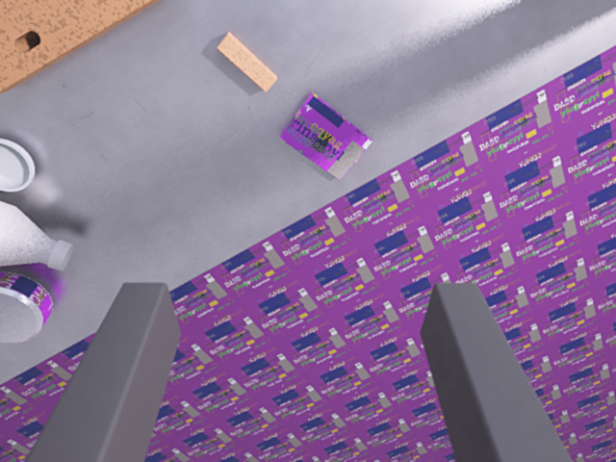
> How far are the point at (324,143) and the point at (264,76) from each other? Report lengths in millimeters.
91 millimetres
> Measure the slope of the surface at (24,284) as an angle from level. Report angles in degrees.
90°
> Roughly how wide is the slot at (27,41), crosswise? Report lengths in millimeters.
11 millimetres
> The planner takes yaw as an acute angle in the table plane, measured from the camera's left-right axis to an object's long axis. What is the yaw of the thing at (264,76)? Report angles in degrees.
43°
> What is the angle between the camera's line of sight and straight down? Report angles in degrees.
31°
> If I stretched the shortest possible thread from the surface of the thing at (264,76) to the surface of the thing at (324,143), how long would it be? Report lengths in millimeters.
37 millimetres
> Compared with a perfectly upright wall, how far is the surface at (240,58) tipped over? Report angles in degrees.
90°
